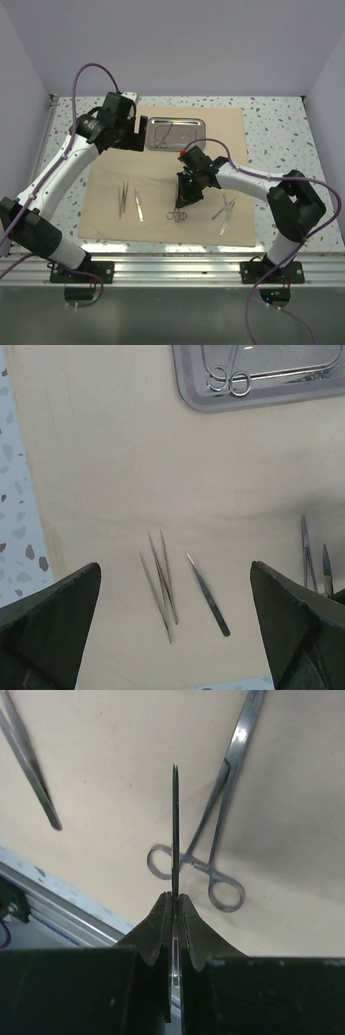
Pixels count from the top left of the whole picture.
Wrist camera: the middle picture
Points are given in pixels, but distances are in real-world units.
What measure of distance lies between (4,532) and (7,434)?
12.5 cm

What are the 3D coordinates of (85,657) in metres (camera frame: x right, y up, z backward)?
(-0.121, -0.196, -0.397)

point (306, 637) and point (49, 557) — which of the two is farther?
point (49, 557)

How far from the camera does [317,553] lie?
36.2 cm

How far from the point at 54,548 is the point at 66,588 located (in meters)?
0.30

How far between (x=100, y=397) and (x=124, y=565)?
0.707 ft

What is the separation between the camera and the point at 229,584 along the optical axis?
1.224ft

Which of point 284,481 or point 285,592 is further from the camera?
point 284,481

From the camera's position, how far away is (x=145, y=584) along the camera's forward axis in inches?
14.93

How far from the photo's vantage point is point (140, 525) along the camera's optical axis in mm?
370

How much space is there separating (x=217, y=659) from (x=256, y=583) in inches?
11.97

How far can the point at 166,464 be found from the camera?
358 millimetres

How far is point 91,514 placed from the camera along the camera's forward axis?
0.37 metres

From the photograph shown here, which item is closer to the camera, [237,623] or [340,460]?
[340,460]

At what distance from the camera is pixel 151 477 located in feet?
1.18

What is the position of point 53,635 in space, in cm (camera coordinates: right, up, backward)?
(-4.0, -4.0, -9.7)

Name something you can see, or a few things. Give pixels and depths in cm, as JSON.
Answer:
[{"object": "tweezers", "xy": [162, 583], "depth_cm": 37.8}]

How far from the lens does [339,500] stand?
0.35 meters
